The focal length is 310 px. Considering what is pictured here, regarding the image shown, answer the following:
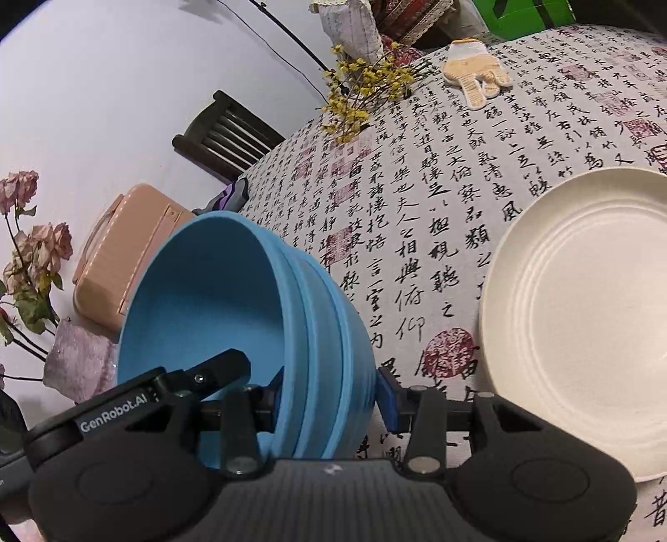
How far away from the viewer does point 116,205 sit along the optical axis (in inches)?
21.71

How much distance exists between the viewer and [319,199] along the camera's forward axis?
48.9cm

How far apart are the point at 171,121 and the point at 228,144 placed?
0.818ft

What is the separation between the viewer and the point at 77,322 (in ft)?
1.400

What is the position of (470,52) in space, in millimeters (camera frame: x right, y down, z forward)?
(253, -461, 395)

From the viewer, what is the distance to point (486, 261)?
0.840 ft

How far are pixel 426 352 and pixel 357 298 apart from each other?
10.7cm

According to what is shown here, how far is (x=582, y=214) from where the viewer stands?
20.4cm

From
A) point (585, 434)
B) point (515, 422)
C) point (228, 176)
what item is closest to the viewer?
point (515, 422)

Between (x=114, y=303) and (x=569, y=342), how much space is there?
27.19 inches

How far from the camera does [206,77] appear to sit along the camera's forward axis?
3.427ft

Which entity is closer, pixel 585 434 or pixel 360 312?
pixel 585 434

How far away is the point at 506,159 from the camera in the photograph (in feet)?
0.936

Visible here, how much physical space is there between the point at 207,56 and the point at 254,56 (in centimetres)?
41.4

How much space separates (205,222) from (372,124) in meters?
0.479

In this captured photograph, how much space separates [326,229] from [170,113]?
3.094 feet

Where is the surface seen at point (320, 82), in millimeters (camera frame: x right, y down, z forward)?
(-88, -1326, 1546)

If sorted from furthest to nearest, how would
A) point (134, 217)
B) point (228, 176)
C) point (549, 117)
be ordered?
1. point (228, 176)
2. point (134, 217)
3. point (549, 117)

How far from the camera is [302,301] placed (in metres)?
0.109

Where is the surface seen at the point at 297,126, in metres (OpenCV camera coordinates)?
(-0.210, -0.977, 1.540)

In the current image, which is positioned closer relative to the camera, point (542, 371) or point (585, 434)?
point (585, 434)

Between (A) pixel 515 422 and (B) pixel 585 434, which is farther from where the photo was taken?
(B) pixel 585 434

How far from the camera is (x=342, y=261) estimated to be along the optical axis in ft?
1.248
